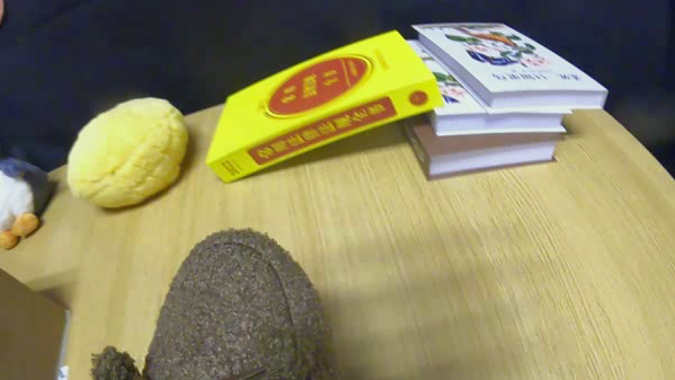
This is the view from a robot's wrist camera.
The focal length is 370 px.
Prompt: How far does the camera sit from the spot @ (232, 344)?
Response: 12.5 centimetres.

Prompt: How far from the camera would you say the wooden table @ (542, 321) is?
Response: 24.8 centimetres.

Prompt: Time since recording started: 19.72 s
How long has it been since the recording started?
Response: It has been 19.72 seconds since the recording started.

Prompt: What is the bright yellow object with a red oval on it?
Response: A thick book

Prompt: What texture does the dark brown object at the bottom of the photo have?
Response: Fuzzy and nubbly

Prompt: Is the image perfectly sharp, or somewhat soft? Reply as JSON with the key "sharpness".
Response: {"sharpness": "somewhat soft"}

